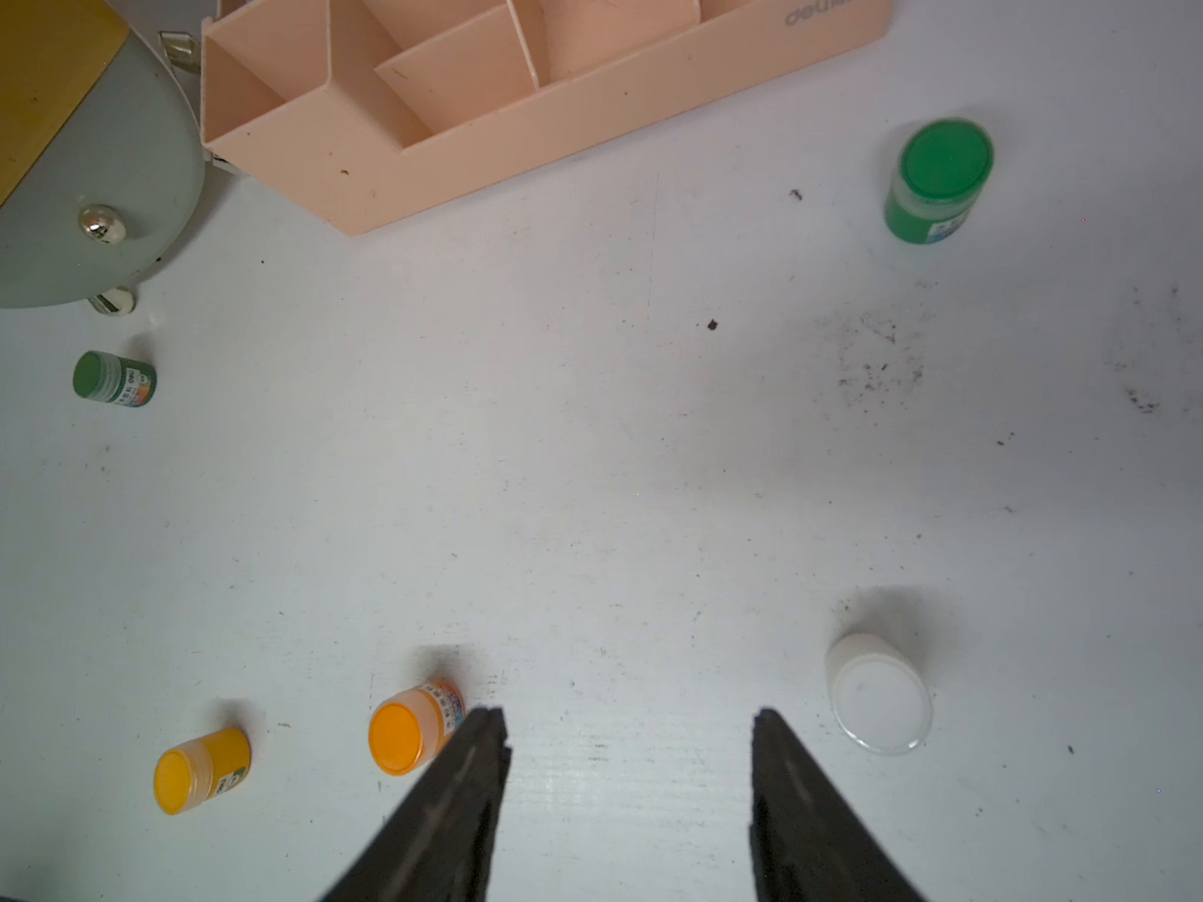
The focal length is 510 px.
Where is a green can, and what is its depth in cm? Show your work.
Position in the image: (946, 161)
Opposite edges: (898, 161), (975, 199)
Size in pixels = √((975 − 898)² + (199 − 161)²) = 86 px
True size ≈ 3.2 cm
Distance from the camera = focal length × true size / size in pixels = 510 × 3.2 / 86 = 19.0 cm
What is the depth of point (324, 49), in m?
0.271
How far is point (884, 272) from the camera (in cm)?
23.0
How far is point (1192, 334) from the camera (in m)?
0.192
